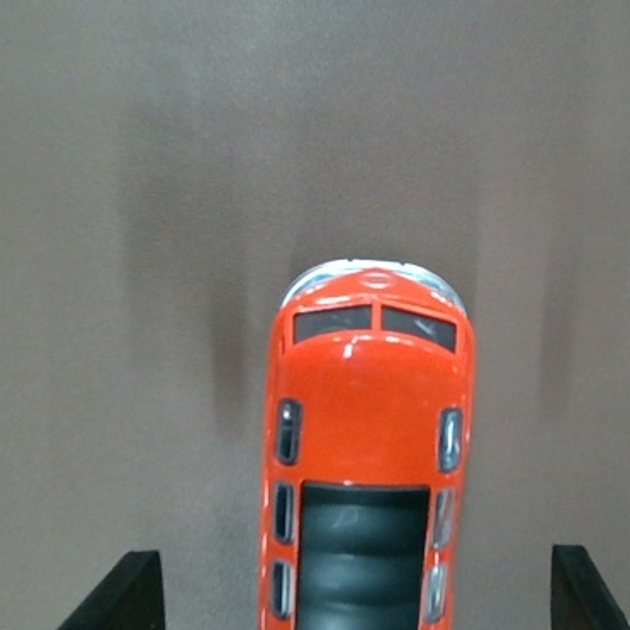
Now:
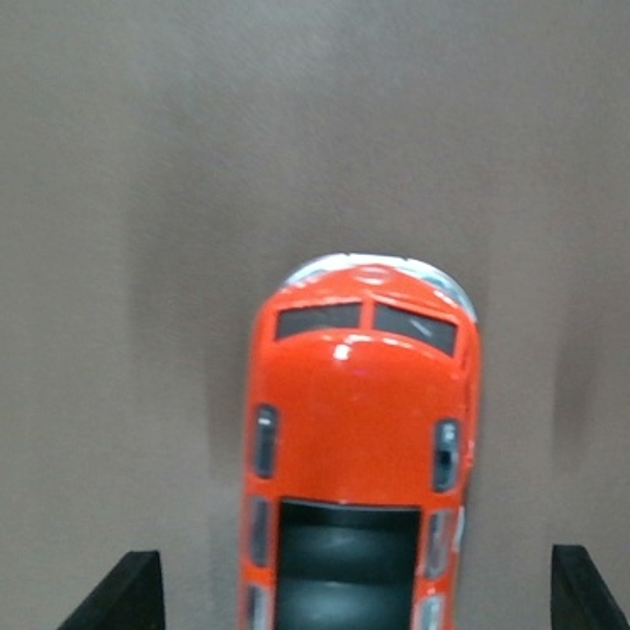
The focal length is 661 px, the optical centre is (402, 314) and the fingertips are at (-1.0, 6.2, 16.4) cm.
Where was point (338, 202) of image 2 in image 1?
[337, 211]
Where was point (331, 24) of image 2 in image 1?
[330, 47]
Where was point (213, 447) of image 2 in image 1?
[217, 436]
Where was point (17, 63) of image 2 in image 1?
[29, 80]
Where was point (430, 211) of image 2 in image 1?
[422, 218]
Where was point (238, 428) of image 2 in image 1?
[240, 417]
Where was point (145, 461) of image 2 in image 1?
[154, 451]
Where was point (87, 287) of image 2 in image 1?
[96, 291]
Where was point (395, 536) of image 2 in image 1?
[406, 513]
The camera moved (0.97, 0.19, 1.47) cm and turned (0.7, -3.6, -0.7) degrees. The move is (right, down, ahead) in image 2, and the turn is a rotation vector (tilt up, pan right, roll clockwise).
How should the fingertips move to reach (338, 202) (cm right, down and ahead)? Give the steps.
Match in image 1: (337, 211)
Lens distortion: small
Without the rotation = (337, 211) rotated by (-0.7, 3.6, 0.7) degrees = (380, 219)
Disparity in x = 380 - 338 = 42 px
Pixels from centre = 380 - 402 = -22 px
Depth = (focal length · move right - pixels from centre · move ahead) / disparity = (661 · 0.97 - (-22) · 1.47) / 42 = (641.17 - (-32.34)) / 42 = 673.51 / 42 = 16.0 cm
Right of the camera = (x - centre x) · depth / focal length = (338 - 402) · 16.0 / 661 = -1.5 cm
Down from the camera = (y - centre y) · depth / focal length = (202 - 314) · 16.0 / 661 = -2.7 cm
Offset = (right, down, depth) - fingertips = (-1.5, -2.7, 16.0) - (-1.0, 6.2, 16.4) = (-0.5, -8.9, -0.4) cm
Between the fingers? no
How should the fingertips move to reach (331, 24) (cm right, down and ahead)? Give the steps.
Match in image 1: (330, 47)
Lens distortion: small
Without the rotation = (330, 47) rotated by (-0.7, 3.6, 0.7) degrees = (375, 57)
Disparity in x = 375 - 331 = 44 px
Pixels from centre = 375 - 402 = -27 px
Depth = (focal length · move right - pixels from centre · move ahead) / disparity = (661 · 0.97 - (-27) · 1.47) / 44 = (641.17 - (-39.69)) / 44 = 680.86 / 44 = 15.5 cm
Right of the camera = (x - centre x) · depth / focal length = (331 - 402) · 15.5 / 661 = -1.7 cm
Down from the camera = (y - centre y) · depth / focal length = (24 - 314) · 15.5 / 661 = -6.8 cm
Offset = (right, down, depth) - fingertips = (-1.7, -6.8, 15.5) - (-1.0, 6.2, 16.4) = (-0.7, -13.0, -0.9) cm
Between the fingers? no
